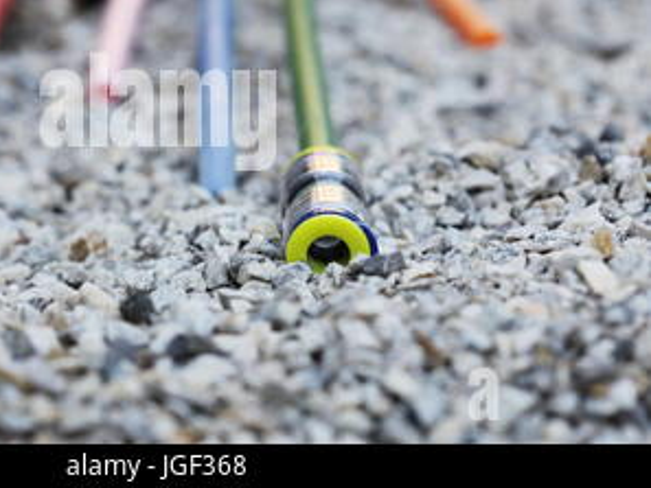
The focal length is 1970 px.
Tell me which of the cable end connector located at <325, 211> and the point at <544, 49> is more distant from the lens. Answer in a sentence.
Between the cable end connector located at <325, 211> and the point at <544, 49>, the one lying at greater depth is the point at <544, 49>.
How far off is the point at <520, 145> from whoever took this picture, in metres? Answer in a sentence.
The range from the camera to the point at <520, 145> is 0.414 metres.
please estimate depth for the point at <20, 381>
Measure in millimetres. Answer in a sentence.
The point at <20, 381> is at a depth of 344 millimetres.
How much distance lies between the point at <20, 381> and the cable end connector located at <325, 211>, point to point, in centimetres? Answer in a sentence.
From the point at <20, 381> to the cable end connector located at <325, 211> it is 6.8 centimetres.
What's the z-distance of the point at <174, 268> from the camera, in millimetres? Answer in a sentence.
In camera coordinates, the point at <174, 268> has a depth of 380 millimetres.
